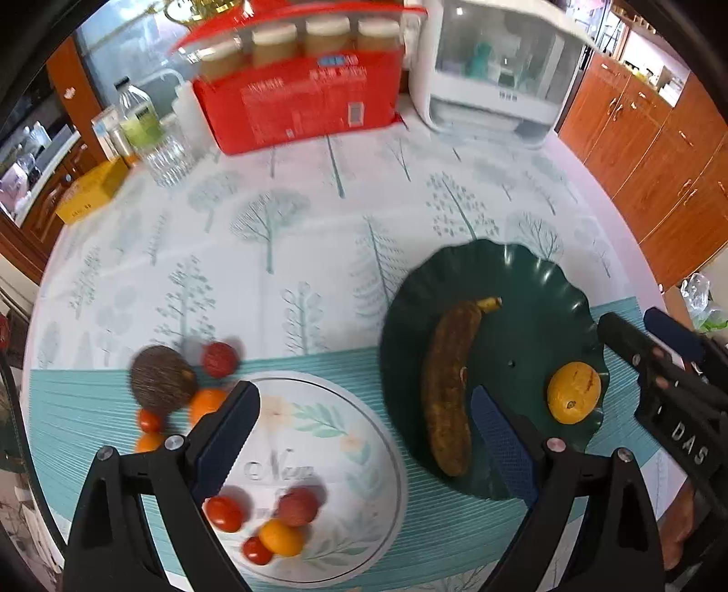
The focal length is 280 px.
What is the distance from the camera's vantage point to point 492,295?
0.252 meters

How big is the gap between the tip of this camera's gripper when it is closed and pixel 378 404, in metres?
0.102

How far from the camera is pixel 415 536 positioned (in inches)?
6.81

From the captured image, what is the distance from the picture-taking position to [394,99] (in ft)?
1.115

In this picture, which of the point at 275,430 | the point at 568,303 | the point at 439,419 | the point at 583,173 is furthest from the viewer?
the point at 583,173

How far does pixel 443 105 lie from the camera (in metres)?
0.339

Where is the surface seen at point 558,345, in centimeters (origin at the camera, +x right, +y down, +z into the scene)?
(19.6, 3.7, 22.9)

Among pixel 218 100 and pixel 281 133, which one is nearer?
pixel 218 100

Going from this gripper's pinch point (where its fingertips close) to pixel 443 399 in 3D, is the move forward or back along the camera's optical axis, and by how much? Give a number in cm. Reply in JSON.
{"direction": "forward", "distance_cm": 5.5}

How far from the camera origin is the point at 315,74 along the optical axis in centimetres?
25.9

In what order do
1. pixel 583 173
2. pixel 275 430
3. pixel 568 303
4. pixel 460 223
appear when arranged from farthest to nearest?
pixel 583 173 > pixel 460 223 > pixel 568 303 > pixel 275 430

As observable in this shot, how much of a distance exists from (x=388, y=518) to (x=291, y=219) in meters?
0.313

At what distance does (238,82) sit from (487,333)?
1.324 feet

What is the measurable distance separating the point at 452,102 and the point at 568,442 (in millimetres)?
458

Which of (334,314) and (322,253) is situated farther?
(322,253)

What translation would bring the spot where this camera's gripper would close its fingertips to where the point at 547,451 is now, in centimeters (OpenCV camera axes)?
(5.5, 0.8, -6.9)

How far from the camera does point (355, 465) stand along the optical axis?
7.87 inches

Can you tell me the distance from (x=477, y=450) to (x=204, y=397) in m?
0.220

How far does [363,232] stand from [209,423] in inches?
9.87

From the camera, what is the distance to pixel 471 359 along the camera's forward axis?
0.744 feet

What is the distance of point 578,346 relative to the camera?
0.223 meters

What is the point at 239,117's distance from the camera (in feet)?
0.949

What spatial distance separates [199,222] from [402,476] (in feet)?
1.175

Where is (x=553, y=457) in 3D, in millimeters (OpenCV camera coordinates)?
(56, 44, 59)

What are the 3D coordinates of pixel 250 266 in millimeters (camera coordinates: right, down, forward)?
(-116, -44, 273)

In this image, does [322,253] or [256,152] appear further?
[256,152]

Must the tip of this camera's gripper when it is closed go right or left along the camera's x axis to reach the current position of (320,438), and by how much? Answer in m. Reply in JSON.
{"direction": "left", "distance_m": 0.034}
